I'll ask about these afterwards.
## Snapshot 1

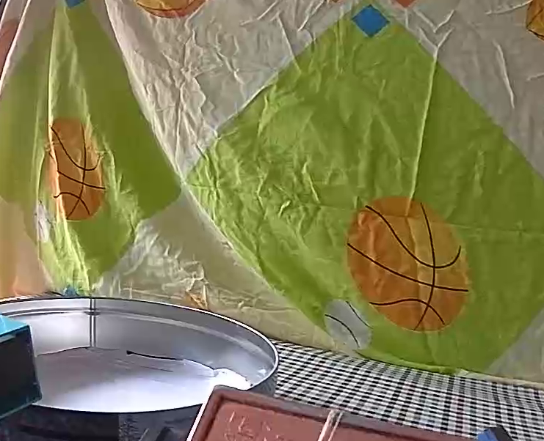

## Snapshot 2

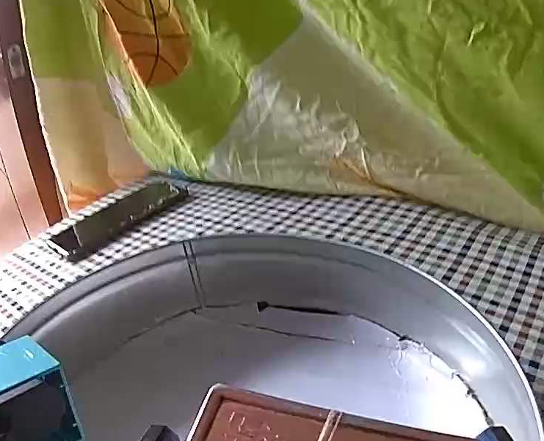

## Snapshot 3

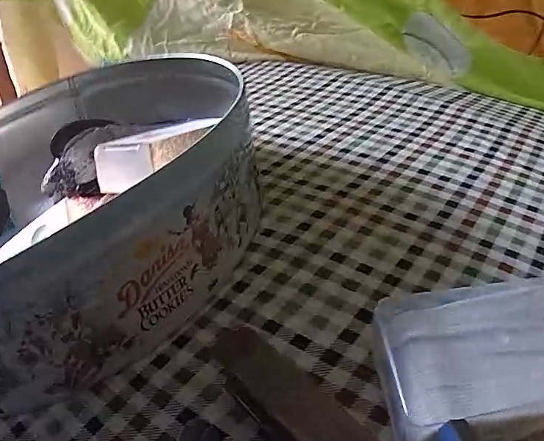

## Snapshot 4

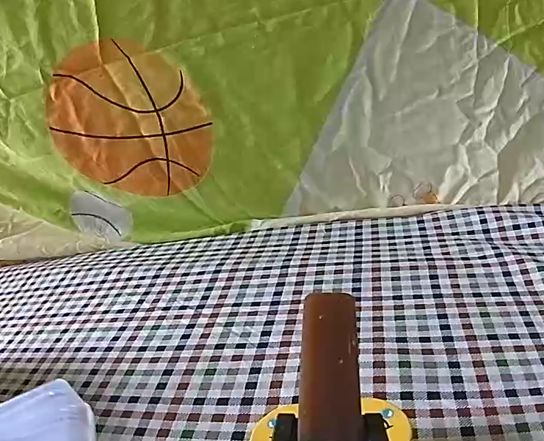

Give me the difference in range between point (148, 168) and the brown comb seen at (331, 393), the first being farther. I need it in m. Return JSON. {"estimate_m": 0.298}
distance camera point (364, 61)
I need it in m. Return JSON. {"estimate_m": 0.356}
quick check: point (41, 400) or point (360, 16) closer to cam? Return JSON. {"estimate": "point (41, 400)"}
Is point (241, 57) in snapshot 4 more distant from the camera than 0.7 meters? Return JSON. {"estimate": false}
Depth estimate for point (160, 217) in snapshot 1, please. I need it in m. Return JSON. {"estimate_m": 0.641}
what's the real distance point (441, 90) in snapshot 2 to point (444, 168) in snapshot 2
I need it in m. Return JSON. {"estimate_m": 0.077}
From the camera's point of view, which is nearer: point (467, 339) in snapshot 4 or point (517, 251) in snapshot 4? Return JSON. {"estimate": "point (467, 339) in snapshot 4"}
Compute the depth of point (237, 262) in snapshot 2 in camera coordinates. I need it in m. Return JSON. {"estimate_m": 0.287}
